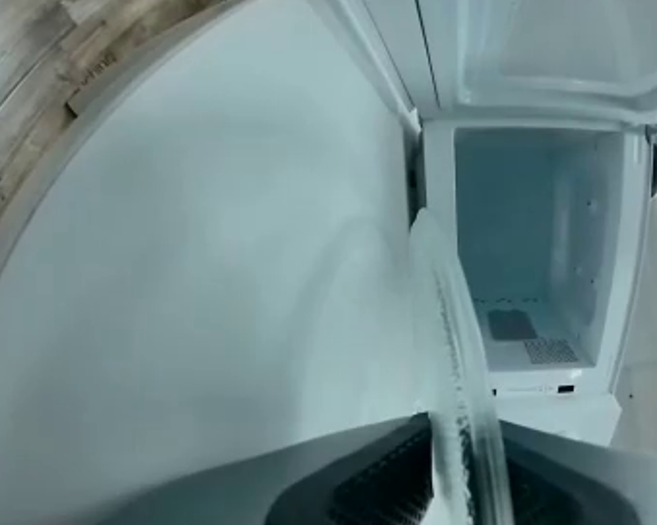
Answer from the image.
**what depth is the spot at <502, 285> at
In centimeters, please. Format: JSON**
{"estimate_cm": 47.7}

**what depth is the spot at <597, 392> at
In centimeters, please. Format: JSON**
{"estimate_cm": 23.5}

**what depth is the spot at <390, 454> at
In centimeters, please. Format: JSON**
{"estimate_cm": 7.7}

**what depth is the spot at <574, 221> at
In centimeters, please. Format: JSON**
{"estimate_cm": 33.2}

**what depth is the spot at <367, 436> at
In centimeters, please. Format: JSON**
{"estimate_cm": 8.8}

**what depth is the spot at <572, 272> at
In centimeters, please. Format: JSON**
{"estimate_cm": 34.9}

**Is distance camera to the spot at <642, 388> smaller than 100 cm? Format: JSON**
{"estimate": false}

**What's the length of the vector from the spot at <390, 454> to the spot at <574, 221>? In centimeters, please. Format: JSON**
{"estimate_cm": 45.0}

